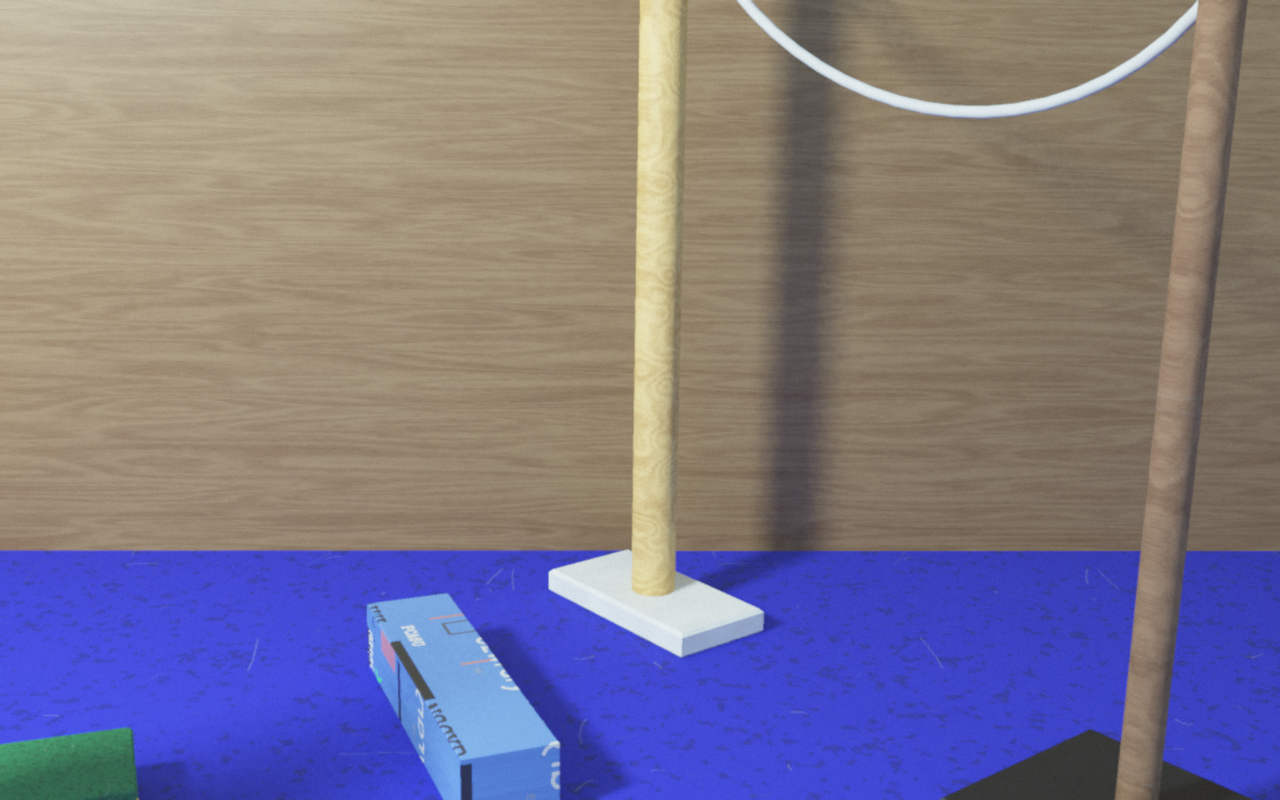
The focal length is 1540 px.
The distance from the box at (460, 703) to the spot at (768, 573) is 31.6cm.
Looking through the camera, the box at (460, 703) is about 71.7cm away.
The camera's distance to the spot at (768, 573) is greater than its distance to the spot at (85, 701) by 19.1cm.
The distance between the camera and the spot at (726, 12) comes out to 93.6cm.
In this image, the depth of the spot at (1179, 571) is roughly 63.2cm.
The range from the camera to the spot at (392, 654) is 78.0cm.
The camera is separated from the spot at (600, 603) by 90.8cm.
